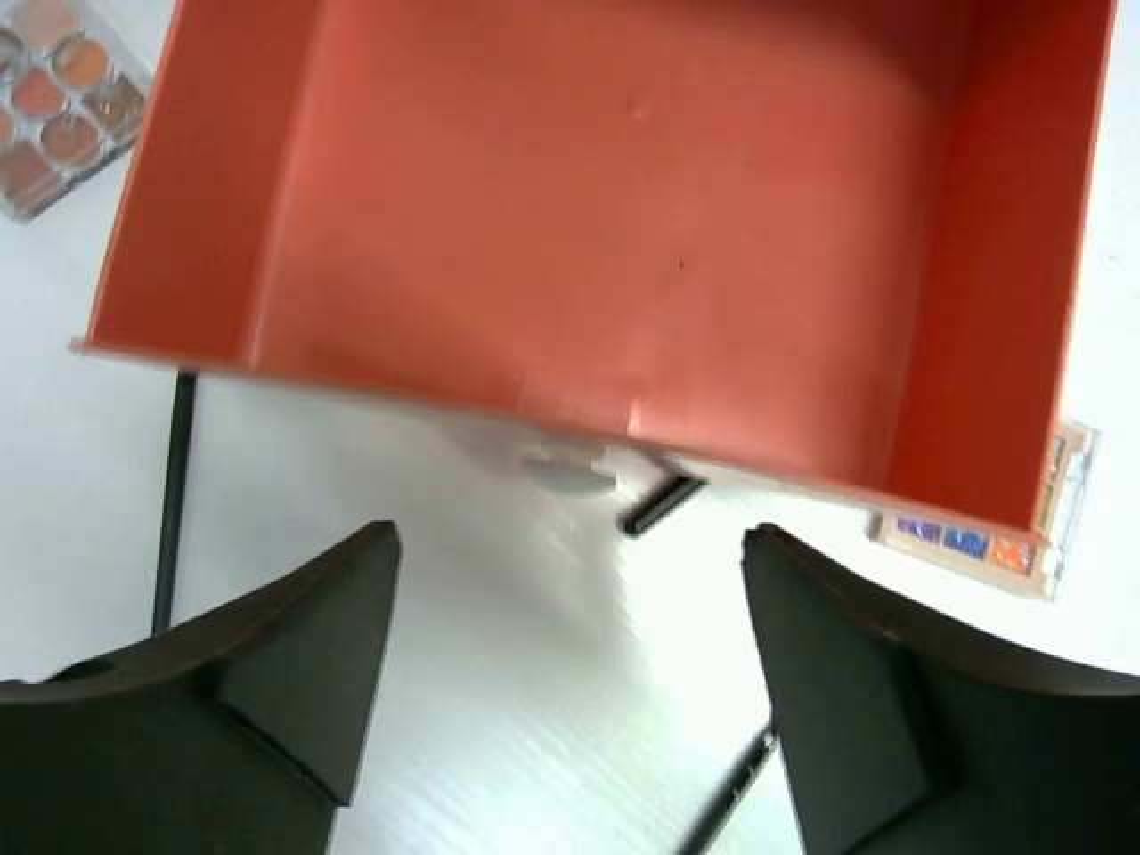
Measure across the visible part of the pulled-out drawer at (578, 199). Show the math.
Real size ≈ 18.2 cm
Edge pixels: (139, 134), (1076, 274)
Size in pixels = √((1076 − 139)² + (274 − 134)²) = 947 px
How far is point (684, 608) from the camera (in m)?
0.256
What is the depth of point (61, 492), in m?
0.241
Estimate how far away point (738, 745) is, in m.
0.252
